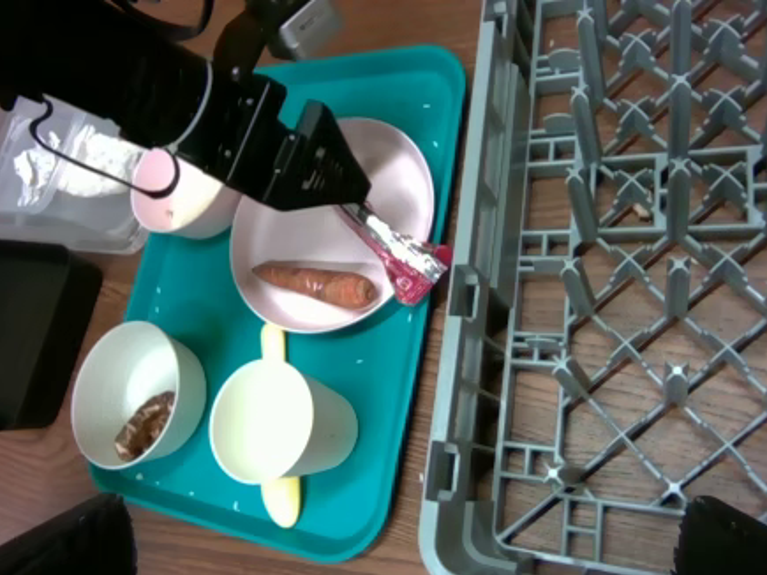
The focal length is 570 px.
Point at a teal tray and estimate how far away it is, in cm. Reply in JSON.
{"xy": [399, 87], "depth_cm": 49.2}
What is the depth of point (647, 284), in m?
0.354
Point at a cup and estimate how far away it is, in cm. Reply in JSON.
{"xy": [281, 420], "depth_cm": 36.2}
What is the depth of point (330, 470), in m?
0.419
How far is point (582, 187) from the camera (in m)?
0.321
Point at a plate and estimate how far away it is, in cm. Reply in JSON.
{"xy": [305, 238], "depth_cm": 48.4}
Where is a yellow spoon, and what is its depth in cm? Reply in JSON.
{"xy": [281, 496], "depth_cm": 41.9}
